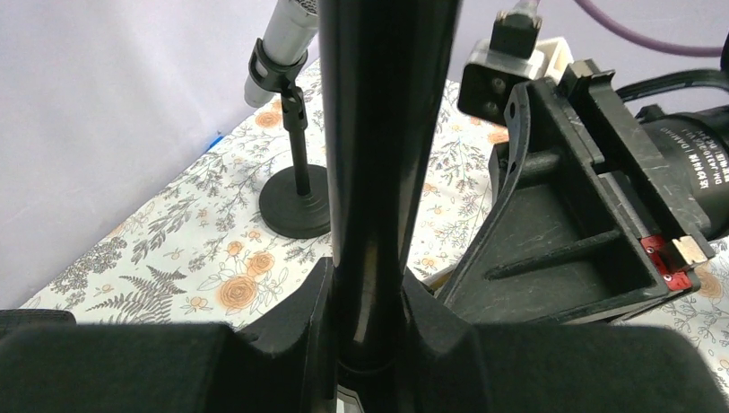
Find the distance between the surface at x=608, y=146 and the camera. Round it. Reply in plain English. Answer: The depth of the surface at x=608, y=146 is 6 inches.
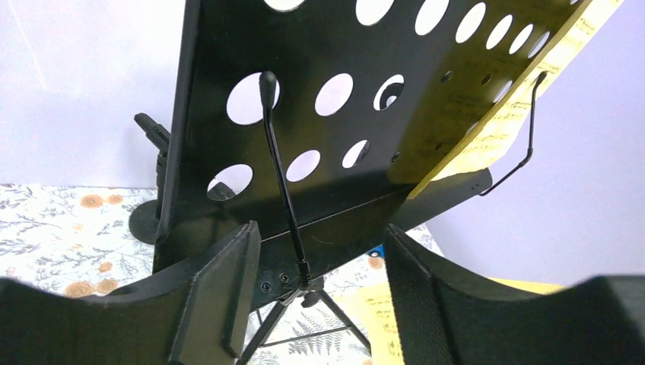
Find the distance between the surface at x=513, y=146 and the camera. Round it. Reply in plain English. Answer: The depth of the surface at x=513, y=146 is 33 inches.
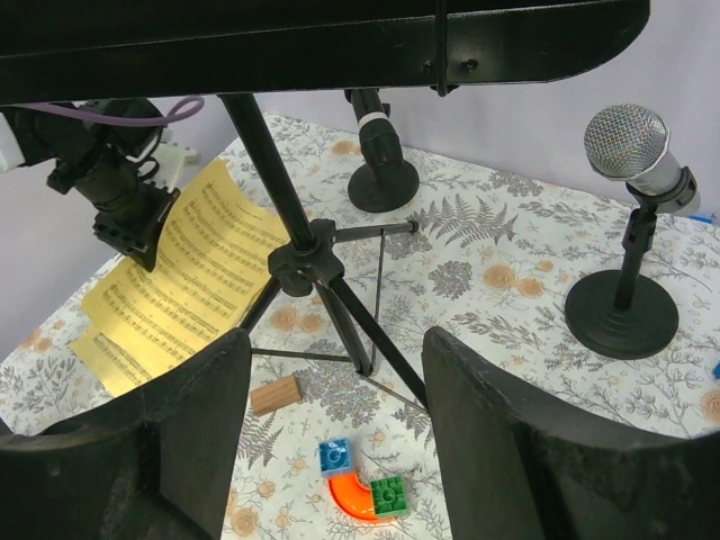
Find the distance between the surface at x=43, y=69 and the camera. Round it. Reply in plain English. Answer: The depth of the surface at x=43, y=69 is 9 inches.
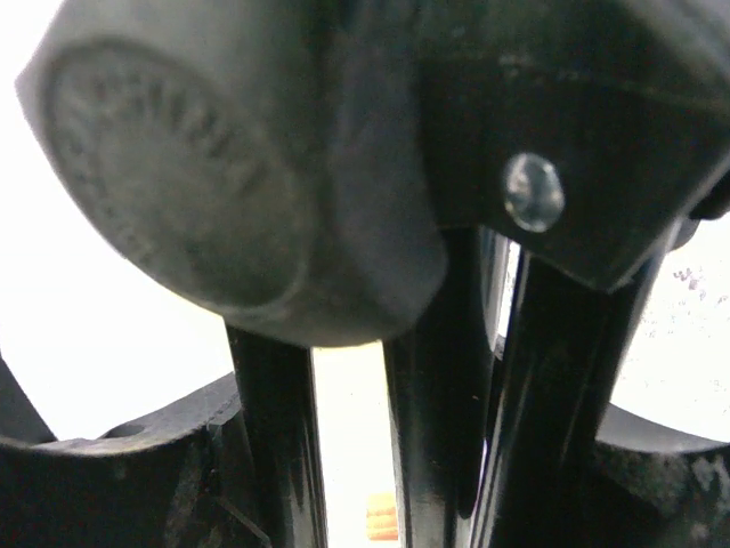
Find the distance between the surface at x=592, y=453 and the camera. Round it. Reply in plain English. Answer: The depth of the surface at x=592, y=453 is 2 inches.
